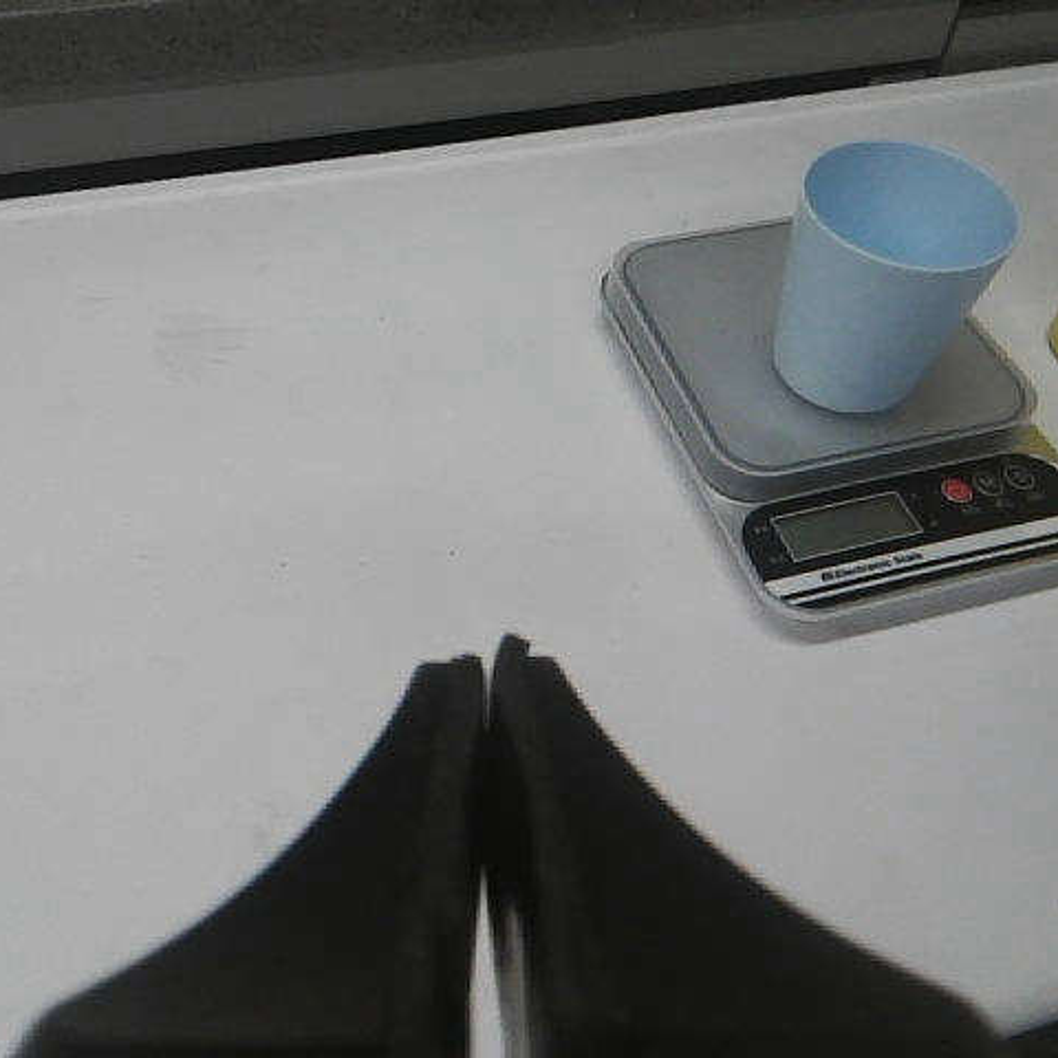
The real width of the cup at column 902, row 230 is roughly 0.067 meters.
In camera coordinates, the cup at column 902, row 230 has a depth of 0.421 meters.
